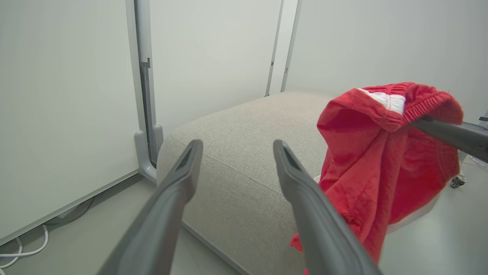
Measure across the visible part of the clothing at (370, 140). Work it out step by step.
Physical size ≈ 14.8 cm
Edges: (328, 102), (434, 197)
Size in pixels = √((434 - 328)² + (197 - 102)²) = 142 px
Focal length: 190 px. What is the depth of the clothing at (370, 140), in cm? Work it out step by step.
Depth = focal length · physical size / size in pixels = 190 · 14.8 / 142 = 19.8 cm
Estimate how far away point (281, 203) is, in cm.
33.1
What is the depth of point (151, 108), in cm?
72.1
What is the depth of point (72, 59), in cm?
46.6
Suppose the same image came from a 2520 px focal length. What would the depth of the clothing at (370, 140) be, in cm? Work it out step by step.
Depth = focal length · physical size / size in pixels = 2520 · 14.8 / 142 = 262.6 cm
